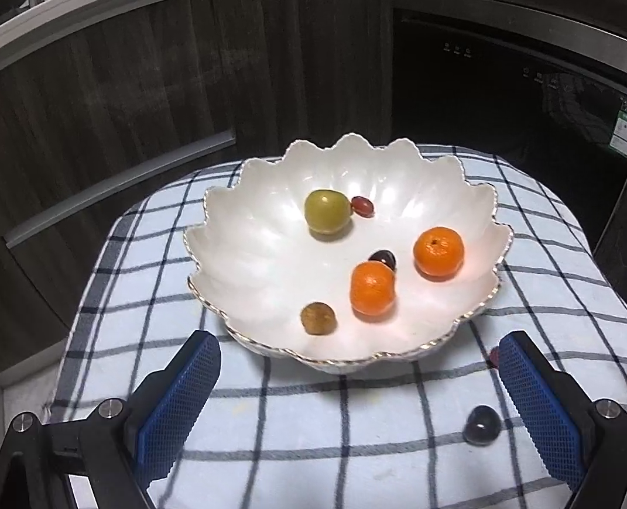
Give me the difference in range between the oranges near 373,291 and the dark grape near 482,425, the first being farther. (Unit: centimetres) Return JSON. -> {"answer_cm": 7}
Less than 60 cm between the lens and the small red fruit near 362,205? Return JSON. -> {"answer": true}
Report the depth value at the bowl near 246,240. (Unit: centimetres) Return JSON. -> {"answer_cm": 36}
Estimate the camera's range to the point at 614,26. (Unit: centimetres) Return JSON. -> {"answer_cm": 28}
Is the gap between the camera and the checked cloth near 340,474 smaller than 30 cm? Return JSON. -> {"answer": true}
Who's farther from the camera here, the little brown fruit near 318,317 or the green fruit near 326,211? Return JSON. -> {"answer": "green fruit"}
